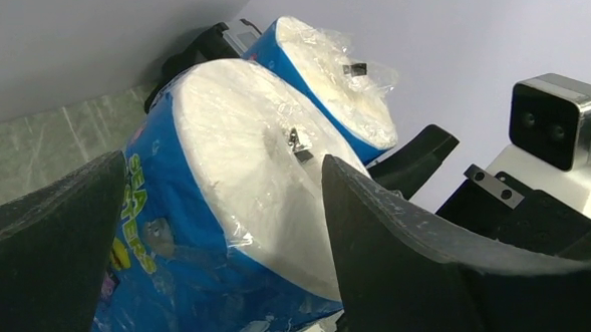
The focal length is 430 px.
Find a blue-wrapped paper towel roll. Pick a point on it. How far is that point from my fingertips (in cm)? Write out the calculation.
Where the fingertips would meet: pixel (221, 162), depth: about 14.9 cm
Blue-wrapped paper towel roll: pixel (345, 84), depth: about 26.6 cm
Ahead = object depth - fingertip depth = 26.6 - 14.9 = 11.7 cm
Right of the fingertips: about 7.1 cm
Down from the fingertips: about -3.4 cm
Total distance = sqrt(ahead^2 + right^2 + down^2) = sqrt(11.7^2 + 7.1^2 + (-3.4)^2) = 14.1 cm
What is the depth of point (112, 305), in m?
0.155
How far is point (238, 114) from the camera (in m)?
0.161
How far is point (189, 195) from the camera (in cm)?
13.0
